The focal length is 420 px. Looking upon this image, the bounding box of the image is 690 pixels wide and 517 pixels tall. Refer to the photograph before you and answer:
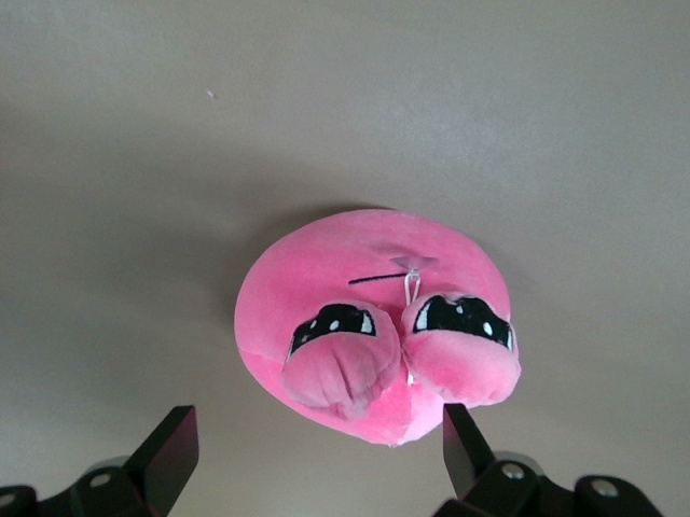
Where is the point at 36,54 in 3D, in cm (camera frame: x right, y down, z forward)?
(-23.4, -15.5, 31.1)

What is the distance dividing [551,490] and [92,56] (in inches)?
15.09

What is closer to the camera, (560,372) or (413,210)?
(413,210)

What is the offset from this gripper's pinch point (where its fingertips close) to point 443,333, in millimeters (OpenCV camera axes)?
(53, -28, 17)

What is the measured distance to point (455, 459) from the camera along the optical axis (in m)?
0.132

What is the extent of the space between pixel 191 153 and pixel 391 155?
0.520ft

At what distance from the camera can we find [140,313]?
0.365 m

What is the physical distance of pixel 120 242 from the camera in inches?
13.73

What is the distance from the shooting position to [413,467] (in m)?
0.405

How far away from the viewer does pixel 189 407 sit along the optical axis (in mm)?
144

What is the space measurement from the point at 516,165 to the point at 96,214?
344 mm

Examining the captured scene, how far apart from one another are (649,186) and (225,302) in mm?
362

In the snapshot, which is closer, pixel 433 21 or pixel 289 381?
pixel 289 381

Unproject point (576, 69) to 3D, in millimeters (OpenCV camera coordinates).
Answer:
(172, -143, 310)

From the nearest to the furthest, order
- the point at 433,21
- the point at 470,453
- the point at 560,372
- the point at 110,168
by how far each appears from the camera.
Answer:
the point at 470,453
the point at 433,21
the point at 110,168
the point at 560,372

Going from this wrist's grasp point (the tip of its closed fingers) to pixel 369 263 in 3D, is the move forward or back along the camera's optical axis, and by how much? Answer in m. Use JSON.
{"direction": "forward", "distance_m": 0.076}

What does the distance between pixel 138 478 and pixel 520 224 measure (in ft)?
1.036

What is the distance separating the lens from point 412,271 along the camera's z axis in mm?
229

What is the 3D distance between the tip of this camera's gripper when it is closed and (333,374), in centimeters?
1.7

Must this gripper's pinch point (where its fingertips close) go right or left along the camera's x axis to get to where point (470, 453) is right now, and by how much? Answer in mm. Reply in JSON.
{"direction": "right", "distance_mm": 45}

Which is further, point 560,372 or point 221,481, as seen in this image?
point 221,481

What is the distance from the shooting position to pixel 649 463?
0.401 metres

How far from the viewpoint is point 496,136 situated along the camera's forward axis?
323 millimetres

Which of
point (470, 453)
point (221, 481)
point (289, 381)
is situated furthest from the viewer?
point (221, 481)

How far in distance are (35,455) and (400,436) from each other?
39.3cm

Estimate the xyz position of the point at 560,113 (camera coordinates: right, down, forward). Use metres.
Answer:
(0.163, -0.113, 0.318)

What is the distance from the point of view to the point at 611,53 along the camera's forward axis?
1.007 ft
